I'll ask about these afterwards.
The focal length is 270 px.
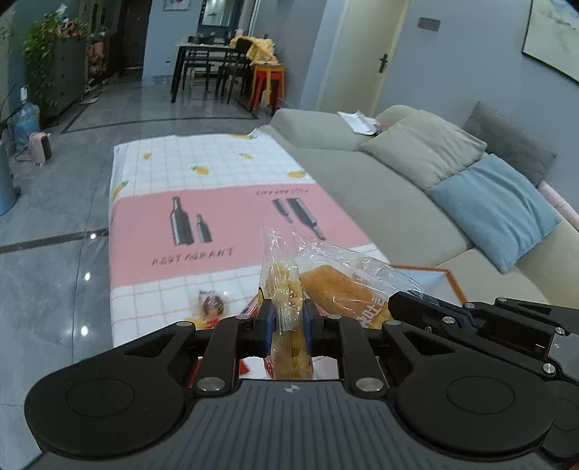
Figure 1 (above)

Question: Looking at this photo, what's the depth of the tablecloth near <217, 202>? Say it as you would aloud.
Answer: six hundred forty-two millimetres

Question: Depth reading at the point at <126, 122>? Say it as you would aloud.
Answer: two thousand eight millimetres

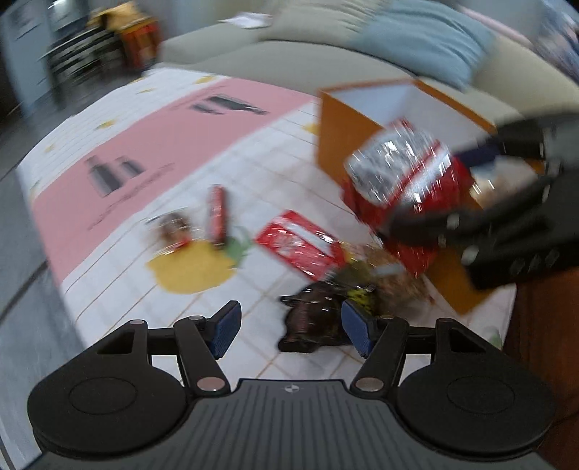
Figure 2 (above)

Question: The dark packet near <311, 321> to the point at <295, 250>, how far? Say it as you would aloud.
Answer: eighty-eight millimetres

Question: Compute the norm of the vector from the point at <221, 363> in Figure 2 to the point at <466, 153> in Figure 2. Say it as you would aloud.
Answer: two hundred sixty-two millimetres

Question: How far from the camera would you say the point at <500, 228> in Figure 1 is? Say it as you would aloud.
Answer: six hundred ninety millimetres

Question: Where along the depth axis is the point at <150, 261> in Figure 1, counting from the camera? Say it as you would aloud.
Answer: four hundred sixty millimetres

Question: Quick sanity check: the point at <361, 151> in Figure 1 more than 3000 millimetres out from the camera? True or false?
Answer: false

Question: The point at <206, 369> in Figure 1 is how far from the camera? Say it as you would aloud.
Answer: sixty-seven millimetres

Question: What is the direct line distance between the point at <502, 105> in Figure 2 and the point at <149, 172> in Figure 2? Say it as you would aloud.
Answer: one thousand twelve millimetres

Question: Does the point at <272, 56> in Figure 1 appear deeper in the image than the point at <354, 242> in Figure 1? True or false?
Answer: true

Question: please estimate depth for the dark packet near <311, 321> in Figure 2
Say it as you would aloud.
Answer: two hundred nineteen millimetres

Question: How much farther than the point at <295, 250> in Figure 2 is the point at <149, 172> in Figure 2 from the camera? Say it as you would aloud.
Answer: ninety-four millimetres

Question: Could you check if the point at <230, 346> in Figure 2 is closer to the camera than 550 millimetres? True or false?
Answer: true

